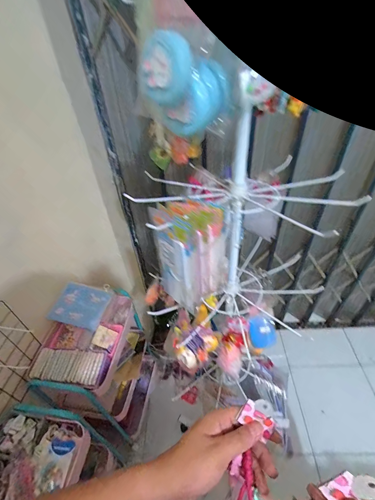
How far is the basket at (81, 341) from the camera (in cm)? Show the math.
Opposite edges: (104, 288), (70, 384)
Real span ~ 36.2 cm
Apparent span = sqrt((104 - 70)**2 + (384 - 288)**2) = 102 px
Focal length ~ 260 px
Distance = focal length * real span / apparent span = 260 * 36.2 / 102 = 92.3 cm
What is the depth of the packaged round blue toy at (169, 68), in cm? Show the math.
Opposite edges: (166, 29), (166, 107)
Real span ~ 7.9 cm
Apparent span = 107 - 29 = 78 px
Distance = focal length * real span / apparent span = 260 * 7.9 / 78 = 26.3 cm
